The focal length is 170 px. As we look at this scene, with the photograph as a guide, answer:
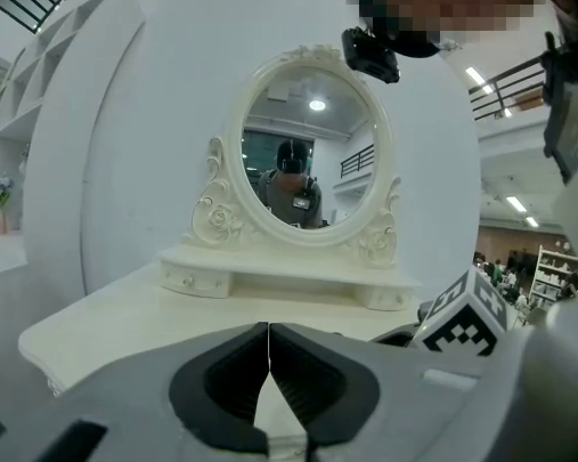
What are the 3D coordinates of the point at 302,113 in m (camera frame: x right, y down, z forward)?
(0.051, -0.381, 0.508)

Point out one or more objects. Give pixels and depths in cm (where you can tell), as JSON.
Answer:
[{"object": "low drawer shelf", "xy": [279, 283], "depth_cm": 50.8}, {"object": "oval mirror", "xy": [306, 157]}, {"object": "marker cube", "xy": [465, 319]}]

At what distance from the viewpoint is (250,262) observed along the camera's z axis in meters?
0.426

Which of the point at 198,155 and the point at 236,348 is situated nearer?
the point at 236,348

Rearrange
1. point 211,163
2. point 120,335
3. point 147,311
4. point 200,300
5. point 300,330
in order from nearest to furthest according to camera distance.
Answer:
1. point 300,330
2. point 120,335
3. point 147,311
4. point 200,300
5. point 211,163

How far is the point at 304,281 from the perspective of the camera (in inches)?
20.39

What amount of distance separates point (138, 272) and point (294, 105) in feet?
2.357

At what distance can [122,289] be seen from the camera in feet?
0.978

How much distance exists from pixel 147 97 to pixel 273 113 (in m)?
0.457

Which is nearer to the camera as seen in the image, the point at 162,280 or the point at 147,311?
the point at 147,311

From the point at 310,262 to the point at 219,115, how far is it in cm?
52.6

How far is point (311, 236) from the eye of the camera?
50.6 cm

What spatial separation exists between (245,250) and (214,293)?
0.158m

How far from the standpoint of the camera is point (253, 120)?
1.525 feet

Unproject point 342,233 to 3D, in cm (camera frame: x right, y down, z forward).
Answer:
(16.3, 0.6, 52.2)

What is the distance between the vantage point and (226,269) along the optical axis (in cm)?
36.8

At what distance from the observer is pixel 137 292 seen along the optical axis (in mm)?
309

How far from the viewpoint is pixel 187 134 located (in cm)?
44.2
